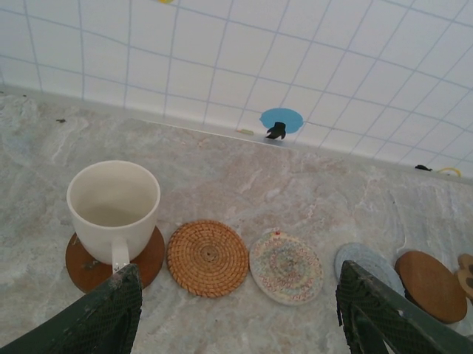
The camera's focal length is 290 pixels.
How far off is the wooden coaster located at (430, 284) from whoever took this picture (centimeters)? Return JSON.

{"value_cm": 43.2}

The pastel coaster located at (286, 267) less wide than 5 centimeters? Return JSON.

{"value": false}

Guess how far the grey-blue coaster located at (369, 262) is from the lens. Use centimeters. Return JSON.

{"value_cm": 43.6}

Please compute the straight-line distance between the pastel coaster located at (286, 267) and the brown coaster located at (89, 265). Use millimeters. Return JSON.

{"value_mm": 243}

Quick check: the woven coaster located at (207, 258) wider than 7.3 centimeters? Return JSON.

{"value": true}

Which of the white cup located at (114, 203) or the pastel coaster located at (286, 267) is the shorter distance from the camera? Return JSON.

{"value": "white cup"}

